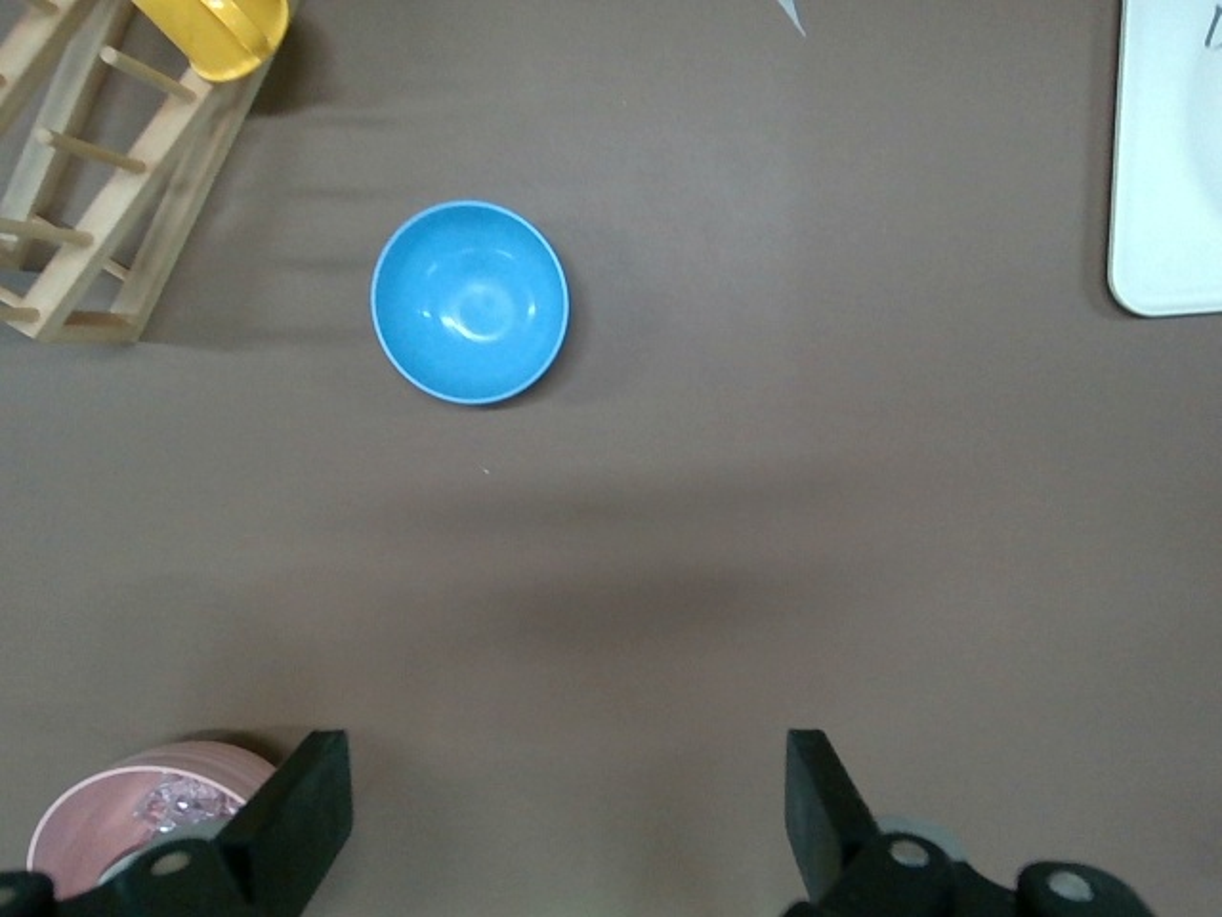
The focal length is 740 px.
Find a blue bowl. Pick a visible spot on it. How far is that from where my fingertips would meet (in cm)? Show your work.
Where the fingertips would meet: at (570, 746), depth ≈ 16.4 cm
Blue bowl: at (468, 295), depth ≈ 53.2 cm
Forward = object depth - fingertip depth = 53.2 - 16.4 = 36.8 cm
Right of the fingertips ≈ -9.7 cm
Down from the fingertips ≈ -18.6 cm
Total distance = √(forward² + right² + down²) = √(36.8² + (-9.7)² + (-18.6)²) = 42.4 cm
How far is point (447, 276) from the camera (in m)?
0.524
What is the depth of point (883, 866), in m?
0.102
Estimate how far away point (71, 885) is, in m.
0.557
